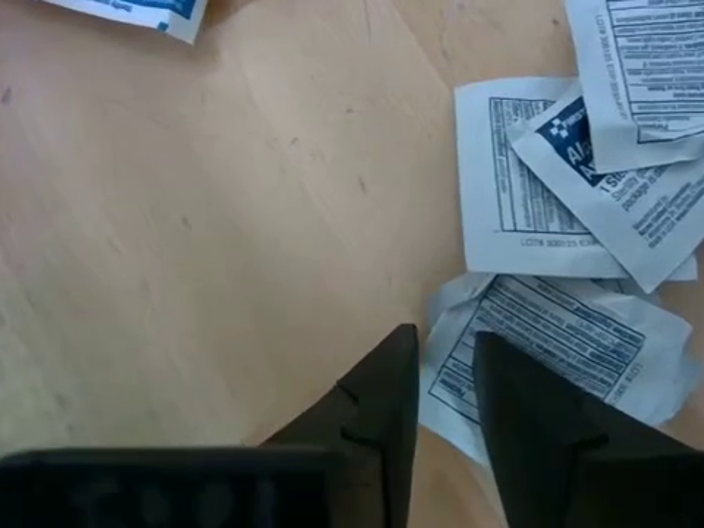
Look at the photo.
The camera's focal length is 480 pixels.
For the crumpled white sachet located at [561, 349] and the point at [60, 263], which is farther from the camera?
the point at [60, 263]

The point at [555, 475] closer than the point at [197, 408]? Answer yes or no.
yes

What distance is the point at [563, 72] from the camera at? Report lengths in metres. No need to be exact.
about 0.11 meters

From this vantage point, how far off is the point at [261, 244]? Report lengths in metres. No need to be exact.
about 0.12 meters

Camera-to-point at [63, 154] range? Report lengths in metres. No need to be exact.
about 0.13 meters

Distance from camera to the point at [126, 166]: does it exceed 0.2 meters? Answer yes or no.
no

